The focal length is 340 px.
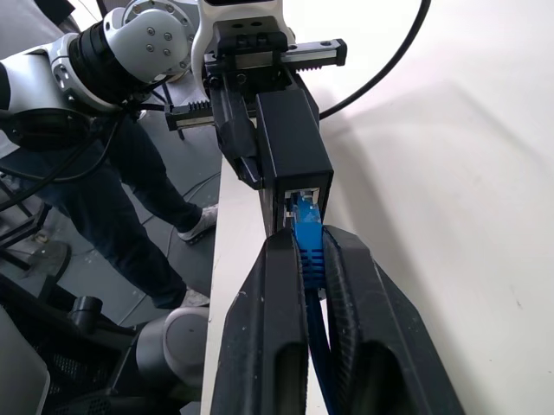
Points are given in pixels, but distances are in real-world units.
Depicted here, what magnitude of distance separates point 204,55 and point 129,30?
0.085 m

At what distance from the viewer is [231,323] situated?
0.214ft

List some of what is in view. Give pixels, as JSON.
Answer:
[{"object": "blue Ethernet cable", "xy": [307, 234]}]

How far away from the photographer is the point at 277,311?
6.2 centimetres

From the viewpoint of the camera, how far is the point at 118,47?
0.235 metres

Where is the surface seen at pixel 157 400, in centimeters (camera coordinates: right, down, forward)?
(-11.8, 19.7, 34.5)

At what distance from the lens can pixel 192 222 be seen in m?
1.196

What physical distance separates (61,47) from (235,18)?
0.161 metres

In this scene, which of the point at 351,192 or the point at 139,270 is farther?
the point at 139,270

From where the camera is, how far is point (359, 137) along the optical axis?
277 millimetres

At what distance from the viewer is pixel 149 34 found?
22.9 centimetres

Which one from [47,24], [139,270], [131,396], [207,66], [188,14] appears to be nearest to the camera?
[207,66]

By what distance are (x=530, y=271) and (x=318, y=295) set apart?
0.467 ft

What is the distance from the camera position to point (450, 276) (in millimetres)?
183

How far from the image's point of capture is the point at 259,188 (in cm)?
13.4

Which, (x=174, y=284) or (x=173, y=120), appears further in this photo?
(x=174, y=284)

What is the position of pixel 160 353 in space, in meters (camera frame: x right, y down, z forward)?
(-0.112, 0.146, 0.341)

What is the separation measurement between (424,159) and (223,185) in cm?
16.4
